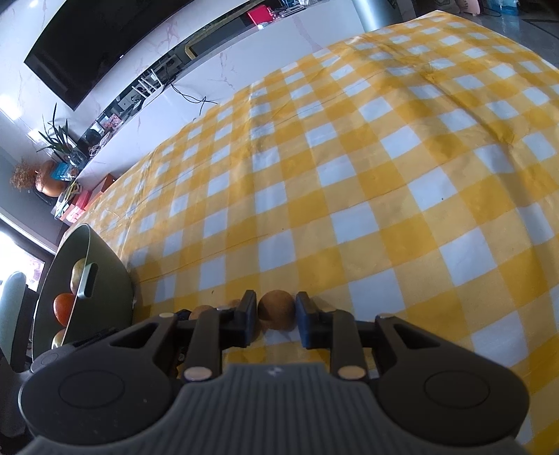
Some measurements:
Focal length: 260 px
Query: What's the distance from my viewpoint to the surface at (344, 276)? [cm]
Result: Approx. 16.6 centimetres.
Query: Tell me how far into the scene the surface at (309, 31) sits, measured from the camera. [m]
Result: Approx. 1.181 metres.
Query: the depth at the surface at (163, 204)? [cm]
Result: Approx. 33.4 centimetres.
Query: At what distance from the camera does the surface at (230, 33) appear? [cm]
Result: Approx. 134.5 centimetres.
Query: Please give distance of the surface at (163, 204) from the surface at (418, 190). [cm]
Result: Approx. 30.6 centimetres.
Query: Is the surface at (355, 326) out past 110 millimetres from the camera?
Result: No.
